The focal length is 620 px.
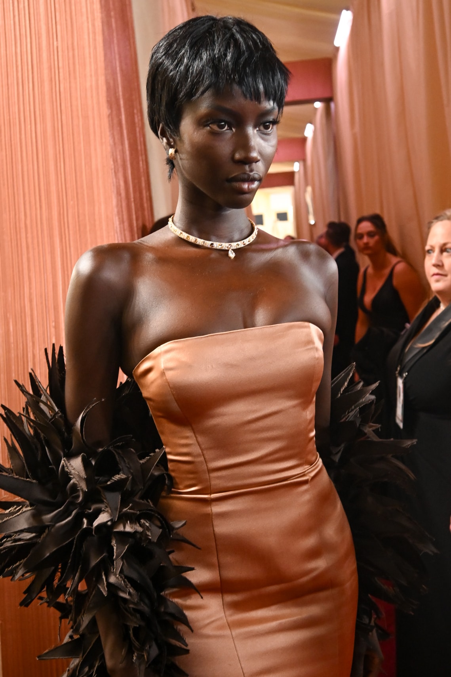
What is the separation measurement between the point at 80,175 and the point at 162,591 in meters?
1.02

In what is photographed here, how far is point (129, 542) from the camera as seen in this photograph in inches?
32.4

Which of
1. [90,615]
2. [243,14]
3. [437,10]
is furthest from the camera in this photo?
[243,14]

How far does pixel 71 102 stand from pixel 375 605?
1.28 metres

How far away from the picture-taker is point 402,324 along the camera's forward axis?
1.92m

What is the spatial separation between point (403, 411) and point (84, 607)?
116 cm

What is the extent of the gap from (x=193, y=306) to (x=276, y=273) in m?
0.17

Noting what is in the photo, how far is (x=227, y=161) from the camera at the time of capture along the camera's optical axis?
88 cm

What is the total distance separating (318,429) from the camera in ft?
3.71

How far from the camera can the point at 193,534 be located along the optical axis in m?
0.91

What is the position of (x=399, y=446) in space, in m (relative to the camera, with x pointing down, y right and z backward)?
(0.20, 0.32, -1.14)

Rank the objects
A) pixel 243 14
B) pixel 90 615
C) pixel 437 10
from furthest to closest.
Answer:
pixel 243 14, pixel 437 10, pixel 90 615

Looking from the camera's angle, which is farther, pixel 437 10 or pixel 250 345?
pixel 437 10

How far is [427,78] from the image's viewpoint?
1.71 m

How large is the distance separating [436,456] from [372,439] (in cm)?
62

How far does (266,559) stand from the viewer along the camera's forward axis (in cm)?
91

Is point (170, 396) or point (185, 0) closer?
point (170, 396)

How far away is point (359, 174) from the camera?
6.55ft

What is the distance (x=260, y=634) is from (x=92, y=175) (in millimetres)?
1099

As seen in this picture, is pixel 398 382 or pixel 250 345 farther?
pixel 398 382

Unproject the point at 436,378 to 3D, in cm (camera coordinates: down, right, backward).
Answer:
(11, 56, -164)

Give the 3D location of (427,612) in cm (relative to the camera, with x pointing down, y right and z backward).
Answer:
(78, 57, -175)

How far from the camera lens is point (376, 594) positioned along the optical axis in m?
1.08
